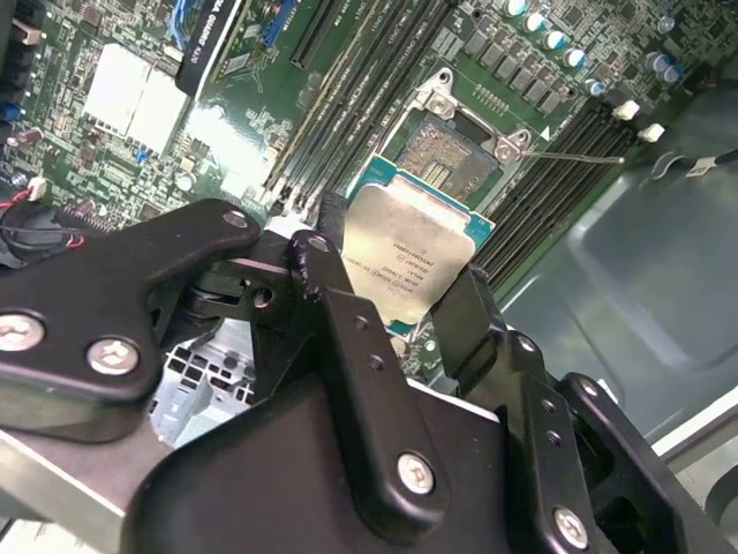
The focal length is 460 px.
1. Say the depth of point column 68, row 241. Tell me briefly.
The depth of point column 68, row 241 is 28.0 cm.
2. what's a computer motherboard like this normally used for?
it connects a computer's parts so they can work together.
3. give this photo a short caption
black gripper working over a green circuit board
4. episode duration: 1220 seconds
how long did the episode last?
the episode lasted 1220 seconds.
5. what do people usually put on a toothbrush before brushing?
toothpaste
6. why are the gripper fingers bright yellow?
they aren't yellow, the gripper fingers are black.
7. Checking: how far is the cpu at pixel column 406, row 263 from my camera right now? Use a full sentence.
From where the picture was taken, the cpu at pixel column 406, row 263 is about 14.6 cm away.
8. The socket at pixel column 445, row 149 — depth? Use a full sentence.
From where the picture was taken, the socket at pixel column 445, row 149 is about 25.8 cm away.
